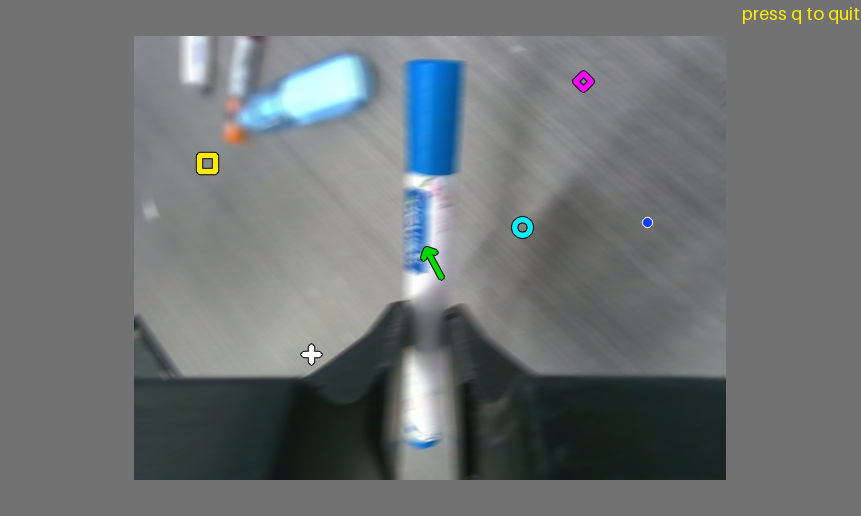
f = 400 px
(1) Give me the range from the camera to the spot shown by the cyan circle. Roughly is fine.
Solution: 17 cm
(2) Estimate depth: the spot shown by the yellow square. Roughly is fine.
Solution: 26 cm
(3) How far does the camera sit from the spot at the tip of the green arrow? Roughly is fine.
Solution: 13 cm
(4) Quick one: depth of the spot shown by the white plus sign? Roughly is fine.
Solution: 25 cm
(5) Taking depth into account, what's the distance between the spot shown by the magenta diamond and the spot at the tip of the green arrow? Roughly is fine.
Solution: 9 cm
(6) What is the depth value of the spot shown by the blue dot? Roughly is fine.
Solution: 15 cm
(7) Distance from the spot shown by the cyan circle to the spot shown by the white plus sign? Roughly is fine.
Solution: 16 cm
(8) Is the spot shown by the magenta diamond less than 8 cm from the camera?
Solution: No
